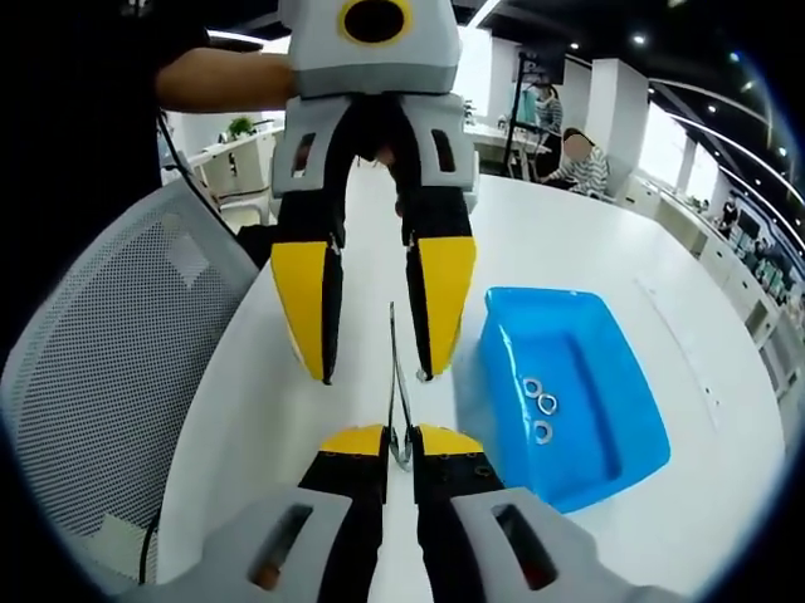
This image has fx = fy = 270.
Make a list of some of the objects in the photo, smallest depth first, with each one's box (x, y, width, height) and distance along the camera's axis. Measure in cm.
1. blue plastic tray: [480, 288, 190, 225]; 15.1 cm
2. green potted plant: [228, 116, 29, 25]; 238.4 cm

